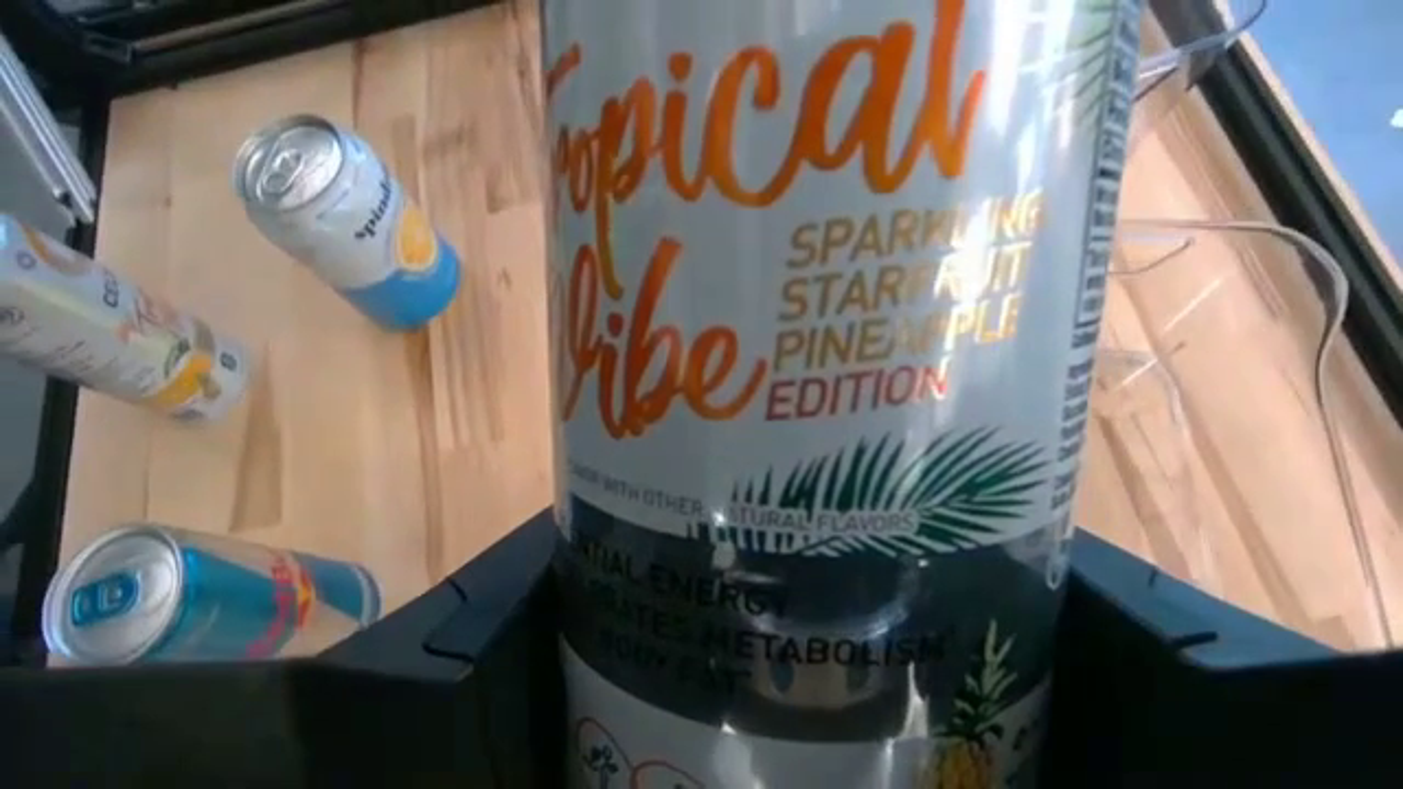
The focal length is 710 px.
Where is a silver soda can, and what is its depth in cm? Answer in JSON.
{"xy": [840, 161], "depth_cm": 5.5}
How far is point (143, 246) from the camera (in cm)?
47.7
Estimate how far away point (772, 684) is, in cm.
6.2
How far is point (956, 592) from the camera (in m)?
0.062
